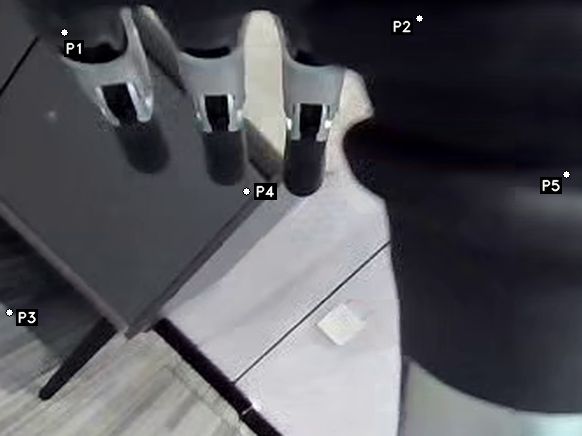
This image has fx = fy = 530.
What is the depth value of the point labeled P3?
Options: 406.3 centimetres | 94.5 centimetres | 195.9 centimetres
94.5 centimetres
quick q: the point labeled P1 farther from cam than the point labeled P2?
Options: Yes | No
Yes
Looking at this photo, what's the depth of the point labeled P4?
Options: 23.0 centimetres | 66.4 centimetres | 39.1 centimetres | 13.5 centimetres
66.4 centimetres
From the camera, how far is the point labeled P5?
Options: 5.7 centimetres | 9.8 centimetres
5.7 centimetres
